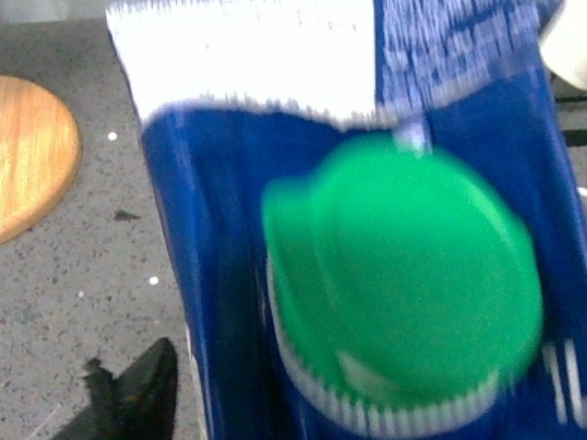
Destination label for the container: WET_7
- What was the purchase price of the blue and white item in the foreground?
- The photo does not show the price of this item, so it cannot be determined.
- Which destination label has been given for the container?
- The label is WET_7.
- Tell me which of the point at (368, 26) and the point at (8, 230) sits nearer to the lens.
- the point at (368, 26)
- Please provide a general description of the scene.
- A blue and white container with a round green top fills much of the view, and the image is noticeably blurred. It is seen above a grey speckled surface, with part of a round wooden object at the left edge. A dark, blurry shape appears near the lower left, and part of a white object is visible in the upper right corner.
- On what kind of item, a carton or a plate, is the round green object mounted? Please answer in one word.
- Carton
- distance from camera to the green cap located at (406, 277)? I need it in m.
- 0.064 m
